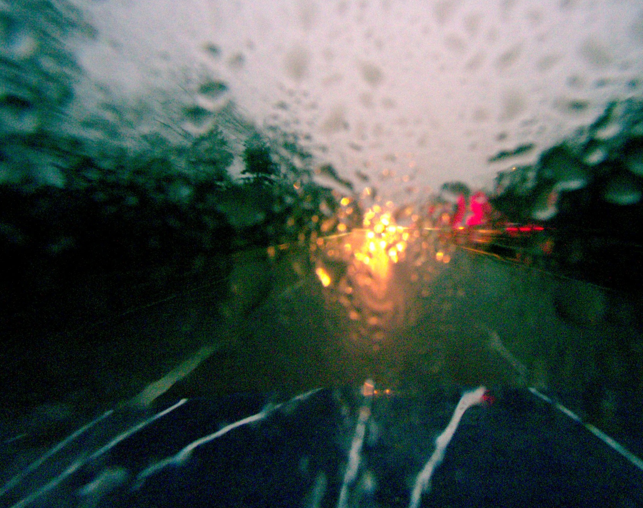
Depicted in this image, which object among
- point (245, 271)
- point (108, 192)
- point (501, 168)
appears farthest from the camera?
point (108, 192)

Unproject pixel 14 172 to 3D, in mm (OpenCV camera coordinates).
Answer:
(-7269, -2016, 8746)

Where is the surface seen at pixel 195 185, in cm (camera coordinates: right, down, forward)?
(-1030, -586, 2798)

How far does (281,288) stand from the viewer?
9544mm

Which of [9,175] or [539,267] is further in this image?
[539,267]

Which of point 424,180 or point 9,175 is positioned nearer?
point 9,175

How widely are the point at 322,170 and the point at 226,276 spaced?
132 ft

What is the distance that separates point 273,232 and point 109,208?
1905 centimetres

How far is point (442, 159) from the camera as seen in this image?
19965 mm

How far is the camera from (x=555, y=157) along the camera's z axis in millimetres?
41943

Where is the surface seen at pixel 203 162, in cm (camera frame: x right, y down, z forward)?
(-996, -796, 2859)

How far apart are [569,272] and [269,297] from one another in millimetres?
8679

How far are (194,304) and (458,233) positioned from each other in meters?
21.7

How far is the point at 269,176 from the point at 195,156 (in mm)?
19193

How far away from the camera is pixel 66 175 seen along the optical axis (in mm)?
41719

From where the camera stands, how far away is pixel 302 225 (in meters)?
55.2

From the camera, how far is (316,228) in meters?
64.8

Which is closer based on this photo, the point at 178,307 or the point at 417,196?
the point at 178,307

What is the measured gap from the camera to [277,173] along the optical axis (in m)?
52.3

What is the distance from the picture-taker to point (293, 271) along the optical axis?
13326 mm

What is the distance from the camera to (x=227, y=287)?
1081 centimetres

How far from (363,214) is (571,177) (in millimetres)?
43035

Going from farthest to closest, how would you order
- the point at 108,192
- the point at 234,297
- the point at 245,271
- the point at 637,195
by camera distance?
the point at 108,192 > the point at 637,195 > the point at 245,271 > the point at 234,297
